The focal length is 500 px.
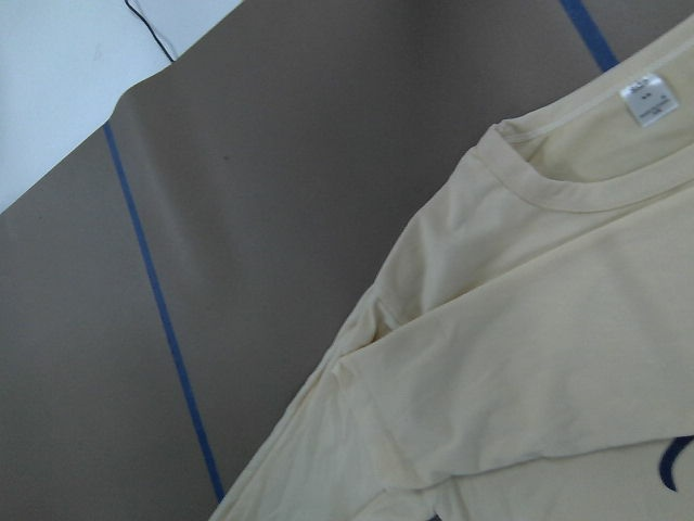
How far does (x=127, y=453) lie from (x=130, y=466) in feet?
0.041

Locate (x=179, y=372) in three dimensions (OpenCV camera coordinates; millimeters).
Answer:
(-152, 102, 450)

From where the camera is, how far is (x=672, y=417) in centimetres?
27.7

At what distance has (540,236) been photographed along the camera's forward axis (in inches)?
12.37

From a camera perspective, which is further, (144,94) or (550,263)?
(144,94)

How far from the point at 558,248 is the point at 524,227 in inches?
0.96

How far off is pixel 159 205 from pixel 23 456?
336 mm

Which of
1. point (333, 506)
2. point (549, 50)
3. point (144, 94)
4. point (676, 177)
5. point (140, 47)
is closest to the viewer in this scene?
point (676, 177)

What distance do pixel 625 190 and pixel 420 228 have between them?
126 millimetres

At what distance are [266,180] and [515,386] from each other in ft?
0.808

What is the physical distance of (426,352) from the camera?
34.4 cm

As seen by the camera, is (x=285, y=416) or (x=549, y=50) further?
(x=285, y=416)

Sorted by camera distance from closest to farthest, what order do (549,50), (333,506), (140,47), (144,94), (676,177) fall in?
1. (676,177)
2. (549,50)
3. (333,506)
4. (144,94)
5. (140,47)

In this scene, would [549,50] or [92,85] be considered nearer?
[549,50]

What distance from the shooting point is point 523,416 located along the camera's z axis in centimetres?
31.2

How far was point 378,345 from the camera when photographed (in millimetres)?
360

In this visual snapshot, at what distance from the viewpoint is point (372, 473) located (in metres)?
0.359

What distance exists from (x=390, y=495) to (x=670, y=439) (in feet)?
0.589

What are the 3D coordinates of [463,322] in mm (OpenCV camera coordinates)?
(77, 43, 333)

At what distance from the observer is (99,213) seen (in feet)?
1.661

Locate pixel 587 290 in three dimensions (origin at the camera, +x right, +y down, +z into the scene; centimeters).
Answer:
(14.3, 1.9, 30.0)

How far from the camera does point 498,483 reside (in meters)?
0.321

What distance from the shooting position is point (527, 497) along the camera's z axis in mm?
313
